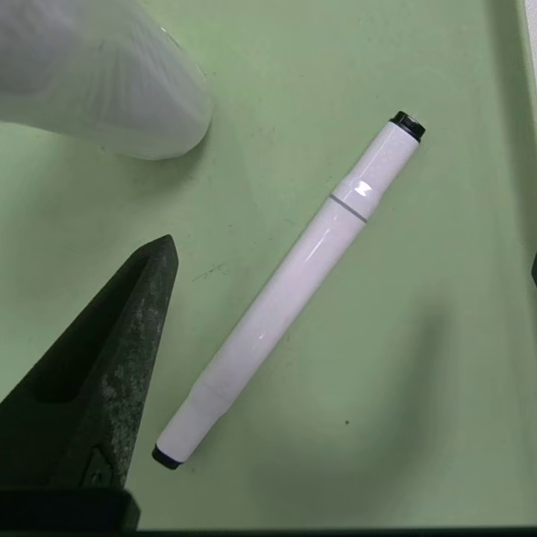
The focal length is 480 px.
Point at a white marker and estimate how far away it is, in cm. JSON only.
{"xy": [334, 228], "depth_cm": 16.3}
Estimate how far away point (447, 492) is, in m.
0.197
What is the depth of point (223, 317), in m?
0.184
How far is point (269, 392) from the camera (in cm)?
18.9
